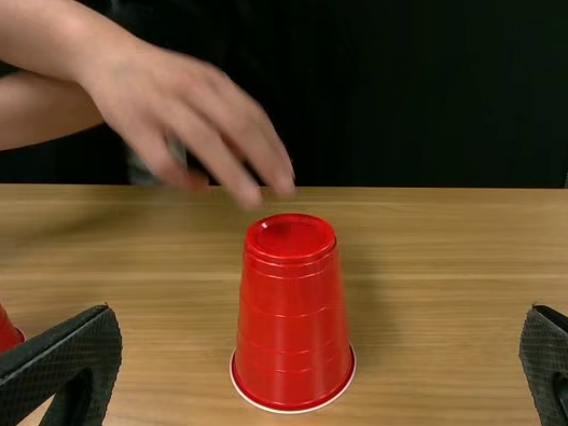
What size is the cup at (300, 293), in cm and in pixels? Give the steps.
True span ≈ 13.8 cm
Edges: (287, 413), (310, 216)
Span in the image = √((310 - 287)² + (413 - 216)²) = 198 px
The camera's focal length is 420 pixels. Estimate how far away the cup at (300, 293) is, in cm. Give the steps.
Distance from the camera = focal length × true span / span in the image = 420 × 13.8 / 198 = 29.3 cm
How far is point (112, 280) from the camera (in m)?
0.423
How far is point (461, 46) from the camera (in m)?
0.787
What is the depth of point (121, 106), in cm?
28.8
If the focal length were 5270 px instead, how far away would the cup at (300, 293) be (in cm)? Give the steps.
Distance from the camera = focal length × true span / span in the image = 5270 × 13.8 / 198 = 367.3 cm
